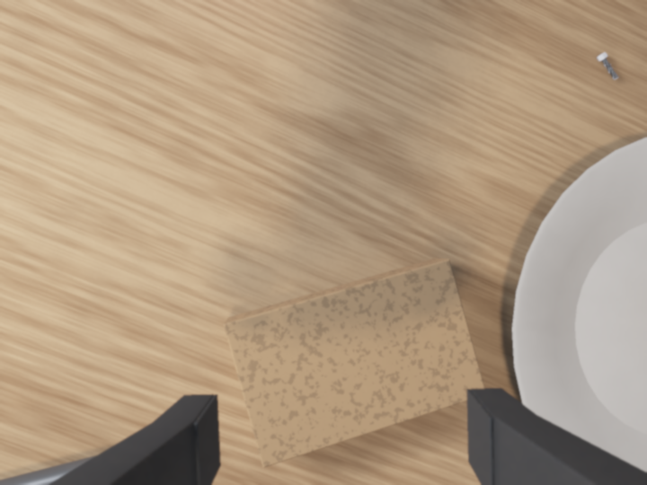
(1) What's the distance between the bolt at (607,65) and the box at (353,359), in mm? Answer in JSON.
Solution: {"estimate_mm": 239}
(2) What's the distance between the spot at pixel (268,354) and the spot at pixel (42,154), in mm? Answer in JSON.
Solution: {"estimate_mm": 164}
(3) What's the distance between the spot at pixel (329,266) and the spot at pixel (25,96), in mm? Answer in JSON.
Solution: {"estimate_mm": 191}
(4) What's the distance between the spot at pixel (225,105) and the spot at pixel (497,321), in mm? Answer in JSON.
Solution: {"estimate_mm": 205}
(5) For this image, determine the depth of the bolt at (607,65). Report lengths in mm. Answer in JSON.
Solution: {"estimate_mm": 275}
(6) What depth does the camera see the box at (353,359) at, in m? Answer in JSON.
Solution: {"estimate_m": 0.231}
